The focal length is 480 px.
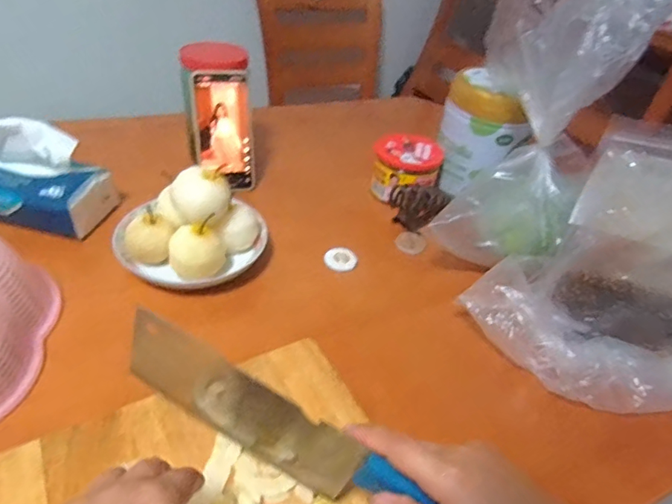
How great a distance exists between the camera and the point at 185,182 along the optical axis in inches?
20.47

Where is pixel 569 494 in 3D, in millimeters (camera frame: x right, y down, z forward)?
(210, 219, 423)

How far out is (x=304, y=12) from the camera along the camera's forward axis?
1398 millimetres

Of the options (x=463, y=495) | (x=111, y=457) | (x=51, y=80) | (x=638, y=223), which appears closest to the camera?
(x=463, y=495)

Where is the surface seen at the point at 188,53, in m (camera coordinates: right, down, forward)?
(-0.199, -0.266, 0.646)

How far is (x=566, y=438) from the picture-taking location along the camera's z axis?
460mm

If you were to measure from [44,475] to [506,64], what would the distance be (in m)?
0.616

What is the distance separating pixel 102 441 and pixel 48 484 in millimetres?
44

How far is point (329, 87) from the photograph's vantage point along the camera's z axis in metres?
1.518

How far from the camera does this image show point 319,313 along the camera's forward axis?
0.545m

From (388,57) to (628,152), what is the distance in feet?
4.825

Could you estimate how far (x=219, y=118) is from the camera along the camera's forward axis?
65.1cm

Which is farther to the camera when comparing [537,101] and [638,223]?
[537,101]

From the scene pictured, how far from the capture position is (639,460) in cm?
45.6

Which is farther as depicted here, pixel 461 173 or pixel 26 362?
pixel 461 173

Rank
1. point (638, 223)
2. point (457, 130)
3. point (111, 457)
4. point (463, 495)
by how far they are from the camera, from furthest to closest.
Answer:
point (457, 130) → point (638, 223) → point (111, 457) → point (463, 495)

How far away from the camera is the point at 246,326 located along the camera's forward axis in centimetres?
53.3

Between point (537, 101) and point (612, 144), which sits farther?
point (537, 101)

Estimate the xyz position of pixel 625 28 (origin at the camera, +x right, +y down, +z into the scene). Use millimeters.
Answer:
(274, -212, 451)

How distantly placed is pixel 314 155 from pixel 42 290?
48.2cm

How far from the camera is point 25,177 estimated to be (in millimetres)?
569

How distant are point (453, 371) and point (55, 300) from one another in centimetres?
42.5

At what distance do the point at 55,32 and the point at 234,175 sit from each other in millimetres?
883
